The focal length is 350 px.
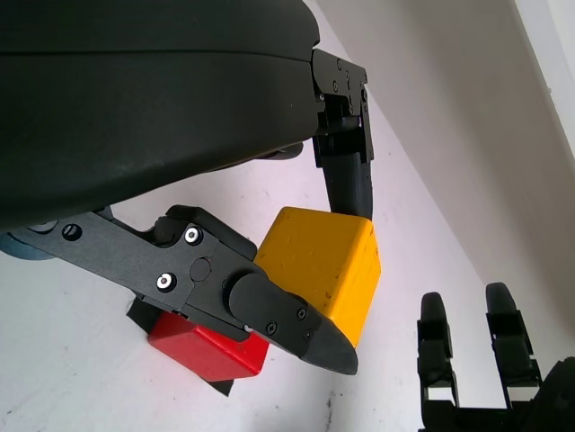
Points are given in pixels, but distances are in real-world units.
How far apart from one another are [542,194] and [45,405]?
2.183 feet

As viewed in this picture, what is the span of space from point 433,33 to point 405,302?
35.0 cm

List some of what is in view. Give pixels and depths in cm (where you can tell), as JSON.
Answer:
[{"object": "yellow block", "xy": [321, 269]}, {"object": "red block", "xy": [207, 348], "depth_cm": 17.3}]

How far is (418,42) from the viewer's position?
0.467 metres

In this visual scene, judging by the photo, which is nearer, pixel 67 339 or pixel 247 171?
pixel 67 339

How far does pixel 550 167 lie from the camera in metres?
0.527

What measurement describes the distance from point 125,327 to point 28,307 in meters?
0.045

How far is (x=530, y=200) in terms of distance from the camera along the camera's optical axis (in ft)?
1.874

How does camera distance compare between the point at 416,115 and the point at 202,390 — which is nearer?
the point at 202,390

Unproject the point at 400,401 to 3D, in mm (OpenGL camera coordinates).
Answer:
(123, -206, -382)

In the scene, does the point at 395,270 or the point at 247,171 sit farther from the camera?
the point at 395,270

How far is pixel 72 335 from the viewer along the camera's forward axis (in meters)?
0.165

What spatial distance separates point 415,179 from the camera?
58.4cm

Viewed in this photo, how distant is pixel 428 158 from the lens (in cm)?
57.1

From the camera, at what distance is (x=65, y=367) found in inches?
6.28

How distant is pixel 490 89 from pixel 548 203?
23.0cm

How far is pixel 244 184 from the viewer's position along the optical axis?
0.922ft

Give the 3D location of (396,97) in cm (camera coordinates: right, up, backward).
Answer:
(16.1, 17.0, -51.9)
